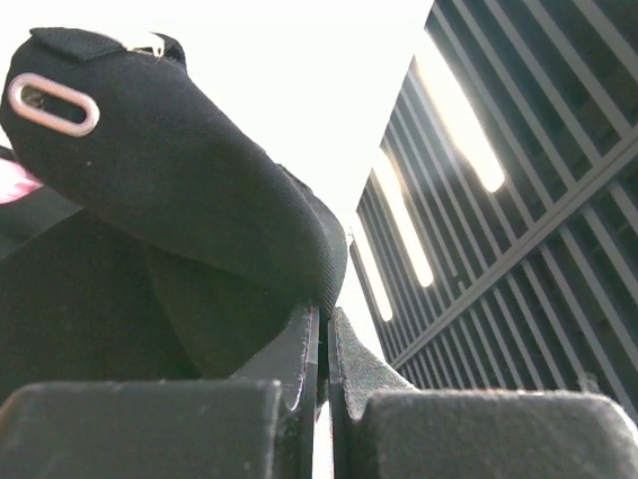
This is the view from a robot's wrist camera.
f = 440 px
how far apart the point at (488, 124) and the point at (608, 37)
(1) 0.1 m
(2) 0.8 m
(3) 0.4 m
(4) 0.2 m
2
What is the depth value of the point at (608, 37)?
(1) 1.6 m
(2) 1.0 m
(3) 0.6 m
1
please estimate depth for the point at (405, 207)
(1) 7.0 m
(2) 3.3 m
2
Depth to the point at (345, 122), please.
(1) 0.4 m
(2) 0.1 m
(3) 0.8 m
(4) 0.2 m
3
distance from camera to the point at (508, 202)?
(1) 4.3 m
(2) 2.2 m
2
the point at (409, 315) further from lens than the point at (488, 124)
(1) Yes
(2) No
1
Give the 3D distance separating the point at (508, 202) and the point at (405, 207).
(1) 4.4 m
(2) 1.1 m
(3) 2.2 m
2
